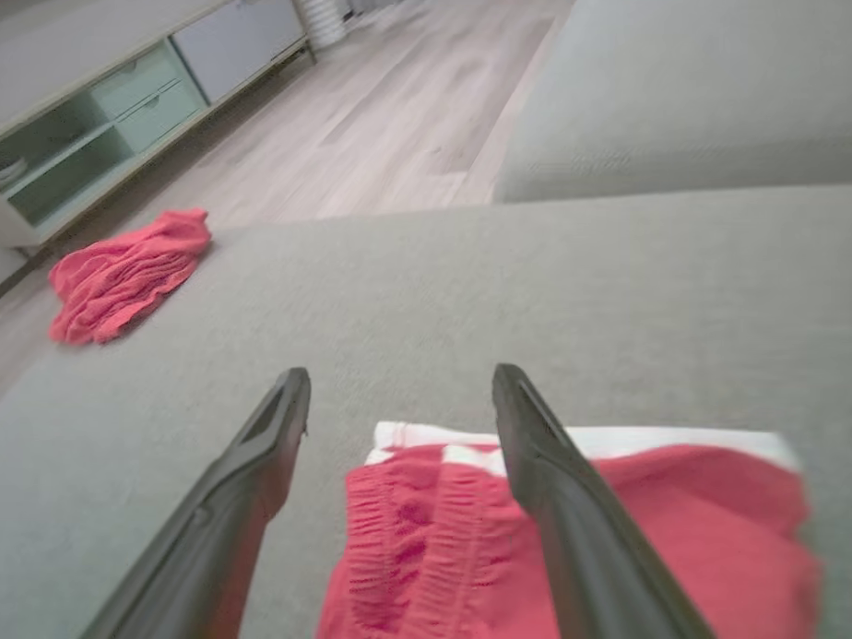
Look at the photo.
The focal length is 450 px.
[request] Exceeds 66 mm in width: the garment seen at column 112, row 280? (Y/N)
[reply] Y
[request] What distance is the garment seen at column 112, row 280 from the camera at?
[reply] Roughly 18 in
